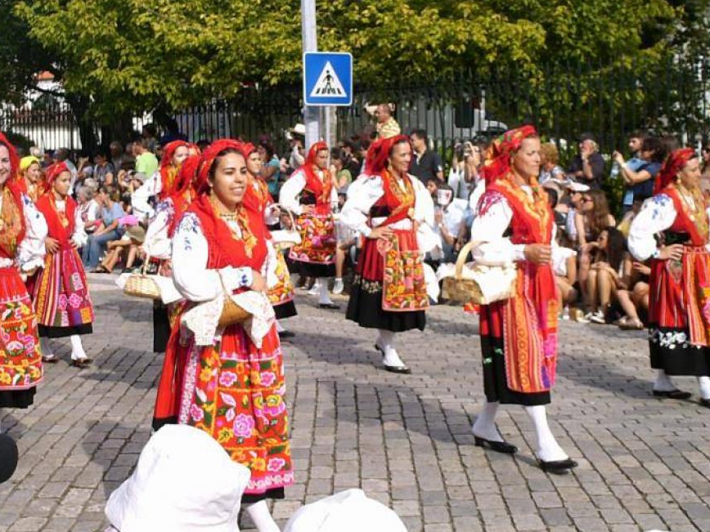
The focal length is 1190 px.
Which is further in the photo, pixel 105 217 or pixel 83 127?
pixel 83 127

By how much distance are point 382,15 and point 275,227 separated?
8.19 m

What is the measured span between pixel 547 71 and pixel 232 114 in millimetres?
6969

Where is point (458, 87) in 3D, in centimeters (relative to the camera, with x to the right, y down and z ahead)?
(140, -241, 1608)

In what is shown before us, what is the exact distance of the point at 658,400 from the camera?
28.7 feet

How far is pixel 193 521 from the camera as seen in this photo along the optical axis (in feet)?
8.33

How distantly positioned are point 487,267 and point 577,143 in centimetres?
887

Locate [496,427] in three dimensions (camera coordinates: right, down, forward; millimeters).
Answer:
(902, 1030, 7659)

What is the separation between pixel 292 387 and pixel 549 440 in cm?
289

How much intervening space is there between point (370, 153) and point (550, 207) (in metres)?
3.02

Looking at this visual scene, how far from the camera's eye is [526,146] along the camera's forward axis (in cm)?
692

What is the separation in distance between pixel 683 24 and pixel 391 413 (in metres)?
24.6

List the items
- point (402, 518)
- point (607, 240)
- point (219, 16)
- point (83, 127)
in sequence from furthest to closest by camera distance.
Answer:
point (83, 127) → point (219, 16) → point (607, 240) → point (402, 518)

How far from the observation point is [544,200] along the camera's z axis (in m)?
7.10

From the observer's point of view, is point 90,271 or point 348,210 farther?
point 90,271

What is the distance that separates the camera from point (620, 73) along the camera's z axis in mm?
14656

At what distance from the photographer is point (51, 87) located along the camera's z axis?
123ft

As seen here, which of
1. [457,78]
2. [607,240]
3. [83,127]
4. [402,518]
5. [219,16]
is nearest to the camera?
[402,518]

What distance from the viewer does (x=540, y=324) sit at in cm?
695

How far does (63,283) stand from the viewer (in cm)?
1039

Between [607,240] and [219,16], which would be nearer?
[607,240]

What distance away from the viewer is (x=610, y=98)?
14.7 metres

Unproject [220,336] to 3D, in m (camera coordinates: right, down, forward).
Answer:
(-0.63, 0.33, 5.60)
